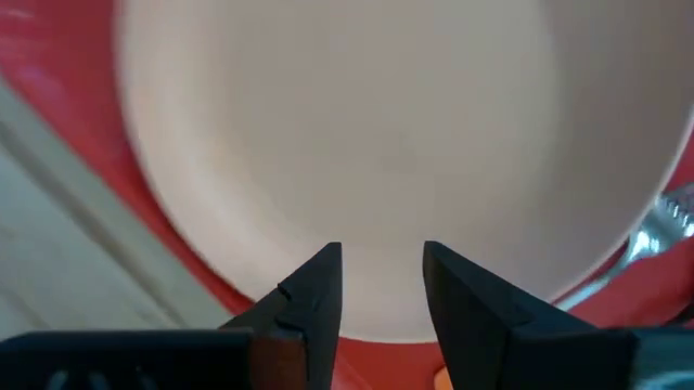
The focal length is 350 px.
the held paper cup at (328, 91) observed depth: held paper cup not found
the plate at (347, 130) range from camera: 19 cm
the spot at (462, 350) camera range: 8 cm
